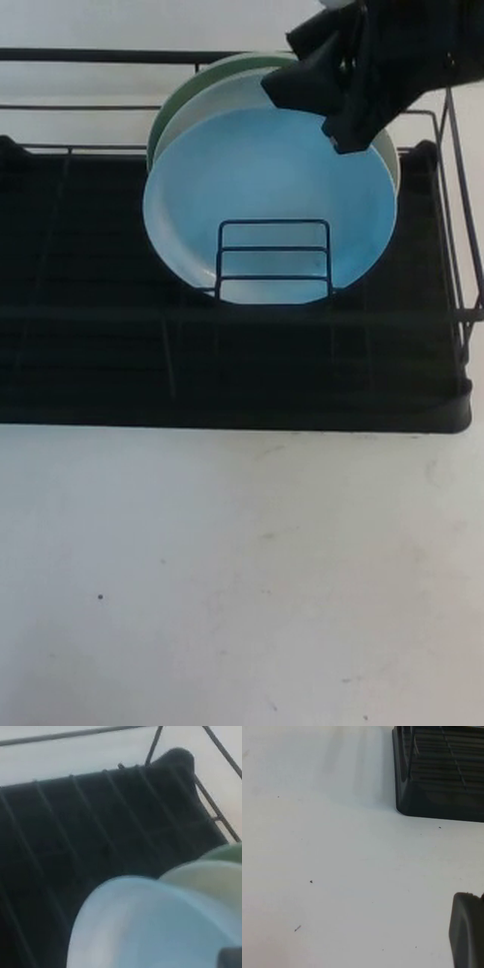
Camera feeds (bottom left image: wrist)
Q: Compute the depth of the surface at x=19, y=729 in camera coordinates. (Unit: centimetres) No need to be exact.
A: About 49 centimetres from the camera.
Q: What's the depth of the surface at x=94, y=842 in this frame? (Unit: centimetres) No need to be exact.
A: The depth is 42 centimetres.
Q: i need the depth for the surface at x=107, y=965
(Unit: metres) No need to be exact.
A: 0.28 metres.
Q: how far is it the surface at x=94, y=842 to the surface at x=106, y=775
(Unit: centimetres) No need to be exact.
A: 7 centimetres
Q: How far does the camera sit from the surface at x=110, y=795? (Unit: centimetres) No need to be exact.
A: Somewhere near 46 centimetres.
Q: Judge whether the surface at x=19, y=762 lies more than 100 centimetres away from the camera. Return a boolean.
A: False
